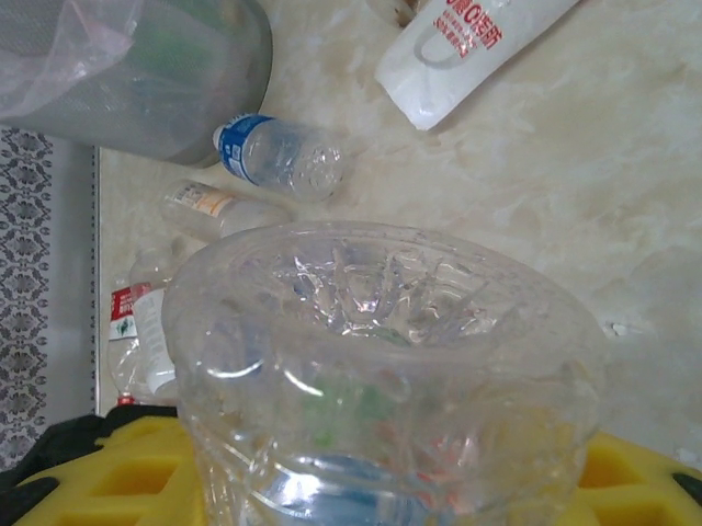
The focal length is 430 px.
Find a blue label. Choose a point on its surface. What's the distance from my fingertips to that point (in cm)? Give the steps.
Where the fingertips would meet: at (354, 430), depth ~ 9.3 cm
Blue label: at (235, 134), depth ~ 38.7 cm
Forward = object depth - fingertip depth = 38.7 - 9.3 = 29.4 cm
Right of the fingertips ~ -10.5 cm
Down from the fingertips ~ -15.5 cm
Straight-line distance = sqrt(forward**2 + right**2 + down**2) = sqrt(29.4**2 + (-10.5)**2 + (-15.5)**2) = 34.9 cm
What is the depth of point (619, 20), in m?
0.270
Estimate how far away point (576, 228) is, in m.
0.274
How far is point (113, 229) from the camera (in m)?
0.645
